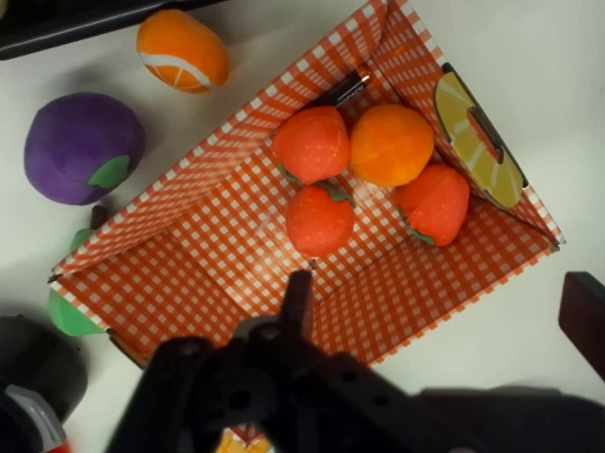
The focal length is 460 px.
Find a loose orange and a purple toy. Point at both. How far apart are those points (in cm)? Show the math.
Loose orange: pixel (183, 50), depth ≈ 28.4 cm
Purple toy: pixel (82, 139), depth ≈ 29.2 cm
Gap across the image ≈ 8.5 cm
Depth gap = 29.2 - 28.4 = 0.8 cm
Total distance = sqrt(gap across the image^2 + depth gap^2) = sqrt(8.5^2 + 0.8^2) = 8.5 cm
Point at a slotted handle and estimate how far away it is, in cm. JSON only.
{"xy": [475, 142], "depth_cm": 23.8}
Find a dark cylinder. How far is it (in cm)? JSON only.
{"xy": [343, 88], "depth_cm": 32.2}
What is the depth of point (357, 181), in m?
0.358
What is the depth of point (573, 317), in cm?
15.1
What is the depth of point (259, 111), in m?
0.258
